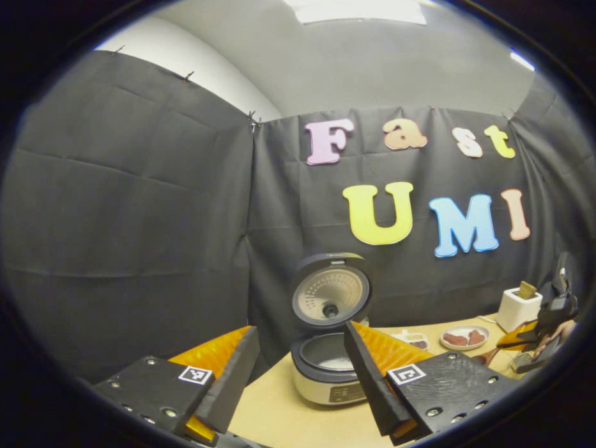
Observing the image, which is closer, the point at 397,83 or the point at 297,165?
the point at 297,165

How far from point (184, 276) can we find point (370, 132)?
1.294 m

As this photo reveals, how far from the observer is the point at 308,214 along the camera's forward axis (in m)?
1.066

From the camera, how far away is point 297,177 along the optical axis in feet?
3.744

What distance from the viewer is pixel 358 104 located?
248.4 cm

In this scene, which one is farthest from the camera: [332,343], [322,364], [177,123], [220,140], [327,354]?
[220,140]

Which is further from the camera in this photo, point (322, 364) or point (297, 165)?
point (297, 165)

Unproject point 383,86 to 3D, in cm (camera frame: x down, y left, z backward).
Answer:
(-213.7, -115.5, -200.2)

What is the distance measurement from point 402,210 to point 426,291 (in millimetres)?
472

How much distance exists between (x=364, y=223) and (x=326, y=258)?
0.536 m

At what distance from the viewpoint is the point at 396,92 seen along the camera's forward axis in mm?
2039

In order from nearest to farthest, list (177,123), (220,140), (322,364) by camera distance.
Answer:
(322,364) → (177,123) → (220,140)

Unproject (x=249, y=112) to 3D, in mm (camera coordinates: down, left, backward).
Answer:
(-1002, 392, -1377)

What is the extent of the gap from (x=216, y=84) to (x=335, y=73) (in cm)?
153.7

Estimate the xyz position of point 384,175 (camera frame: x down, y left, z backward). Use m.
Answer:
(-0.286, -0.448, -0.971)

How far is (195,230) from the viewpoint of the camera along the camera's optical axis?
0.845 meters

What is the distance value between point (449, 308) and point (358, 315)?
0.647m

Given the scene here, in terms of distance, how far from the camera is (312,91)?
7.837ft

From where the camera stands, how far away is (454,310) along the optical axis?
727 mm

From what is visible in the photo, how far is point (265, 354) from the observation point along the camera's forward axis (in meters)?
1.047

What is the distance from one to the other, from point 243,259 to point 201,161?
630 millimetres

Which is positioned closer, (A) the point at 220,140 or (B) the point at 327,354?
(B) the point at 327,354

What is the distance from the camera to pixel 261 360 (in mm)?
1018
